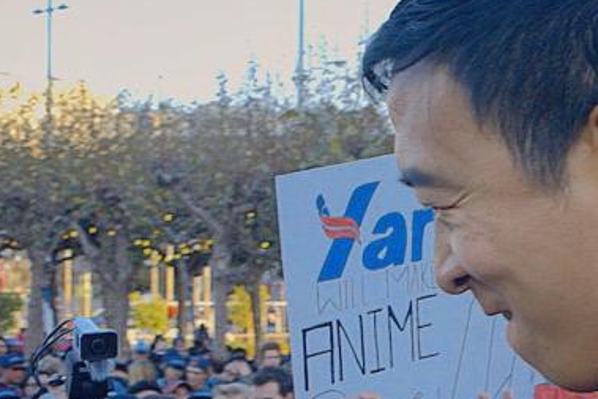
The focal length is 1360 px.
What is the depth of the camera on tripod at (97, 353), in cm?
471.5
